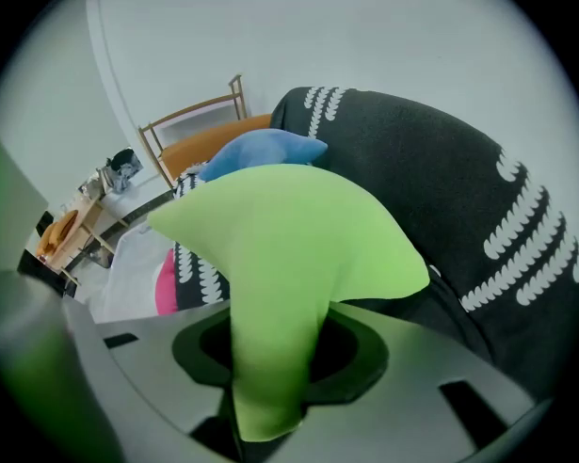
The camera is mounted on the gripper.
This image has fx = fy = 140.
- the spot at 228,170 distance from viewpoint: 34 cm
- distance from camera to the spot at 276,123: 56 cm
- 3D dist the spot at 397,180 to the spot at 302,128: 41 cm
